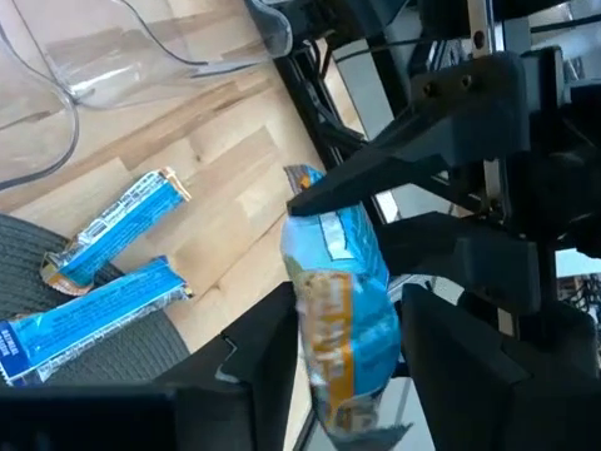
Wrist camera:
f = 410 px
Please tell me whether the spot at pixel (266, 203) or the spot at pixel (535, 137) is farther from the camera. the spot at pixel (266, 203)
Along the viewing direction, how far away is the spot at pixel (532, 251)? roughly 0.132 meters
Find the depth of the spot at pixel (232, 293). roughly 0.382 meters
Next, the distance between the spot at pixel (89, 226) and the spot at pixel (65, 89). roughly 0.103 meters
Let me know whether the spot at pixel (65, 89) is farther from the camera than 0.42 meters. no
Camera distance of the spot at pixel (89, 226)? roughly 0.274 meters
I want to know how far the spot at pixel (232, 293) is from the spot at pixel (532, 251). roughly 0.292 meters
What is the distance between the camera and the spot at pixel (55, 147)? roughly 0.279 meters
